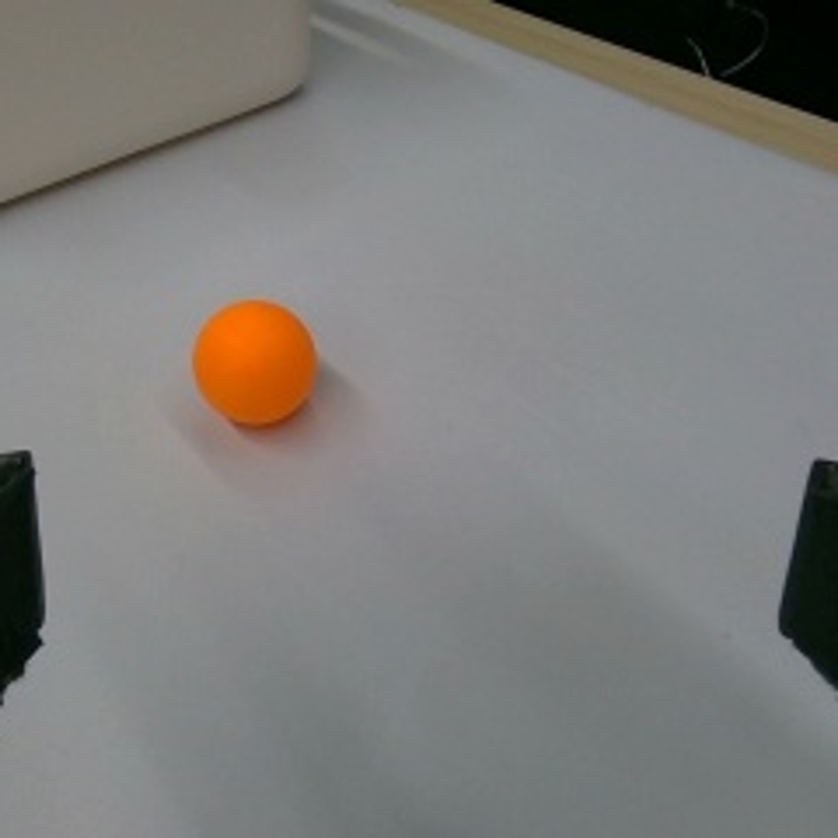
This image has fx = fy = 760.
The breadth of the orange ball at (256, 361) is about 3.8 cm.
